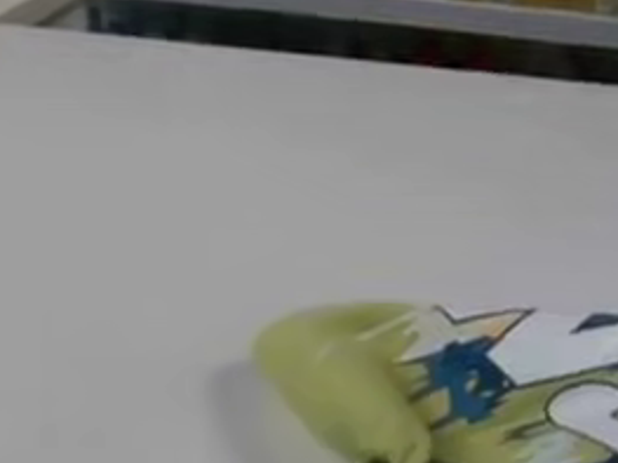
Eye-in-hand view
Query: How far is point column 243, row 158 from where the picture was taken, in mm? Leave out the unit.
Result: 424
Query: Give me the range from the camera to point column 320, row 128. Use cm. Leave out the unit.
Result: 46.4
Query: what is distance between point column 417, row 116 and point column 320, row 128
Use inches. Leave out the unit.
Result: 2.7
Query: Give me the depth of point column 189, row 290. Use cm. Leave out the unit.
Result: 31.7
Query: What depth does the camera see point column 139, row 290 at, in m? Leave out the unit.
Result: 0.315
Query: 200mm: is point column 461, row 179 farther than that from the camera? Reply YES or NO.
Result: YES
